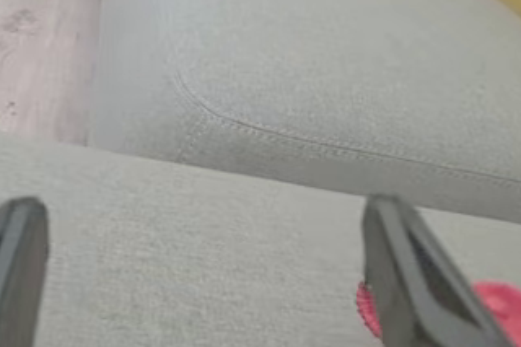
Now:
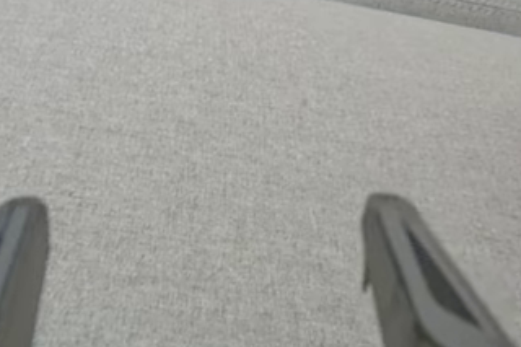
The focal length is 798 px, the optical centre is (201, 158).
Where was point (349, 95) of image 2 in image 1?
[199, 333]
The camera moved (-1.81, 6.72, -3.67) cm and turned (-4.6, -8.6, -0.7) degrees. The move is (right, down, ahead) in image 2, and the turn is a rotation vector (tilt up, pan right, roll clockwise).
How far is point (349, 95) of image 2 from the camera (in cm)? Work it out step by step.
Same point in image 1: (199, 333)
Lens distortion: small
Corrected for the turn = (199, 333) rotated by (4.6, 8.6, 0.7) degrees = (317, 269)
Disparity in y = 269 - 95 = 174 px
Pixels from centre = 269 - 158 = 111 px
Depth = (focal length * move down - pixels from centre * move ahead) / disparity = (798 * 6.72 - 111 * (-3.67)) / 174 = (5362.56 - (-407.37)) / 174 = 5769.93 / 174 = 33.2 cm
